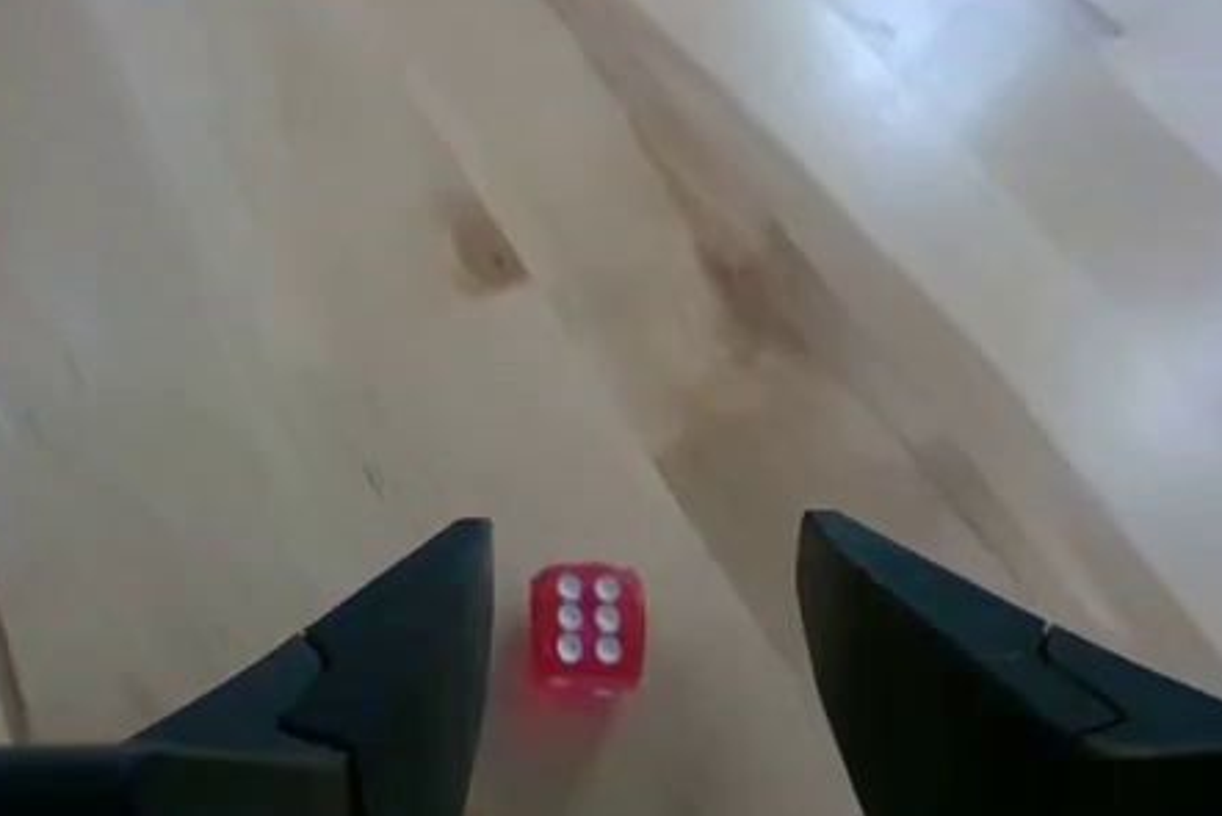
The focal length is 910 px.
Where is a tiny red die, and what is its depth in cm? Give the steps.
Position in the image: (584, 632)
Edge pixels: (587, 562), (587, 690)
Span in pixels = 690 - 562 = 128 px
Real span ~ 1.5 cm
Depth = focal length * real span / span in pixels = 910 * 1.5 / 128 = 10.7 cm
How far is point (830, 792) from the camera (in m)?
0.112
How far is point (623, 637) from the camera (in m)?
0.105
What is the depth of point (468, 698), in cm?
9.2
